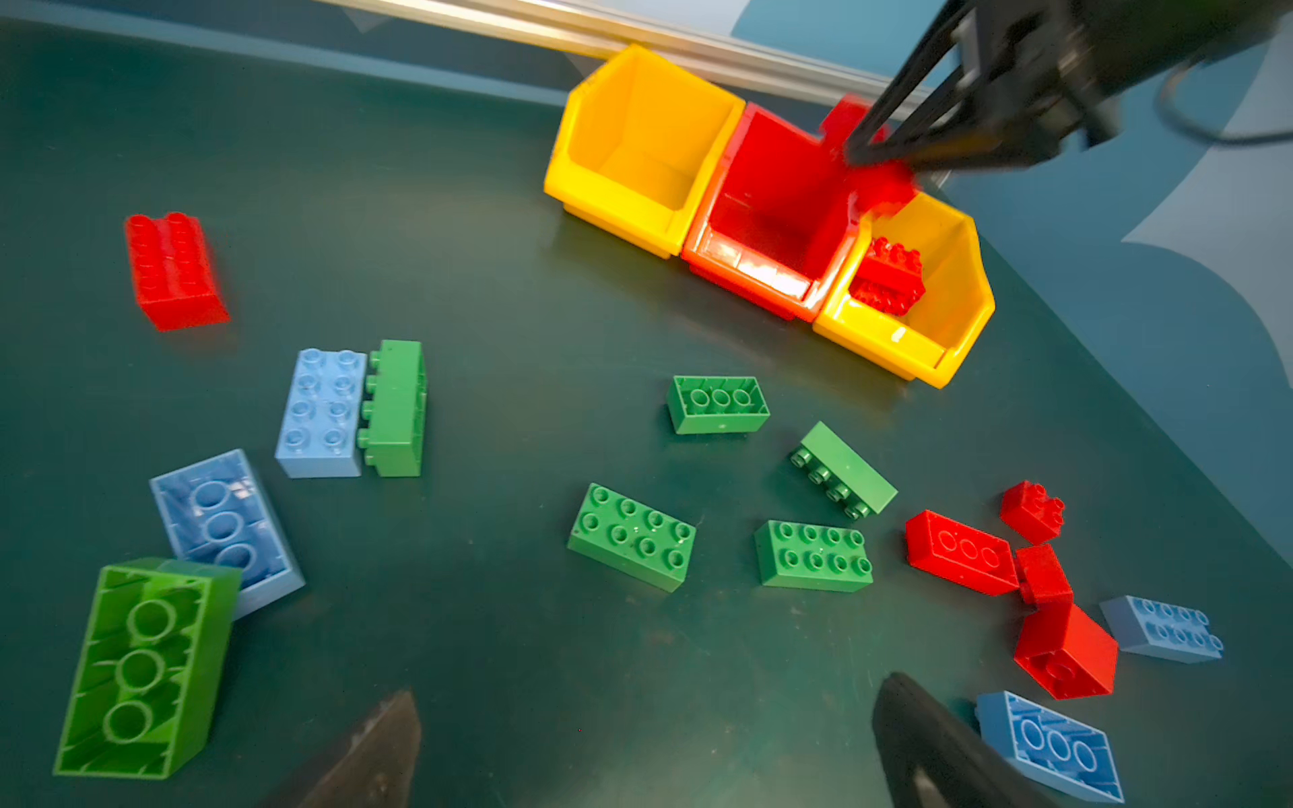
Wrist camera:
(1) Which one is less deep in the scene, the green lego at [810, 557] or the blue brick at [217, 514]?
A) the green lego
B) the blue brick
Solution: B
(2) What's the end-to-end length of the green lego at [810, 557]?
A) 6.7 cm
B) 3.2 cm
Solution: A
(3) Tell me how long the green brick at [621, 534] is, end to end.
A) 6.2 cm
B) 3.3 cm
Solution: A
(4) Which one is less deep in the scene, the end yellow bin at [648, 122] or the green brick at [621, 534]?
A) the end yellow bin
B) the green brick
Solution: B
